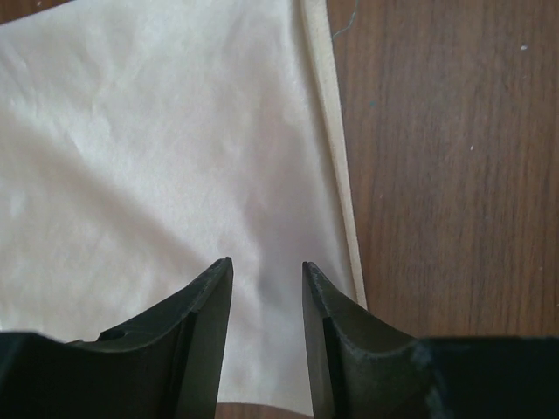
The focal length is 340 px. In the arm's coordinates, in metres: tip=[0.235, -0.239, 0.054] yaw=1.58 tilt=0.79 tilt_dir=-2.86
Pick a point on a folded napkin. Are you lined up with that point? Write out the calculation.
Folded napkin: pixel (157, 148)
Where the gripper would land, going straight down: (288, 250)
Offset right in the image ≈ -0.077 m
Offset up in the image ≈ 0.056 m
Image right, in the arm's axes = (cos(yaw), sin(yaw)) = (cos(1.58), sin(1.58)) = (-0.009, 1.000)
Image up, in the arm's axes = (-sin(yaw), cos(yaw)) = (-1.000, -0.009)
Move = offset right * image right + offset up * image up = -0.077 * (-0.009, 1.000) + 0.056 * (-1.000, -0.009) = (-0.055, -0.078) m
Target = tip + move = (0.235, -0.239) + (-0.055, -0.078) = (0.180, -0.317) m
Length of the move = sqrt((-0.055)^2 + (-0.078)^2) = 0.095 m
Lined up (within 0.02 m)? 0.095 >= 0.02, so no
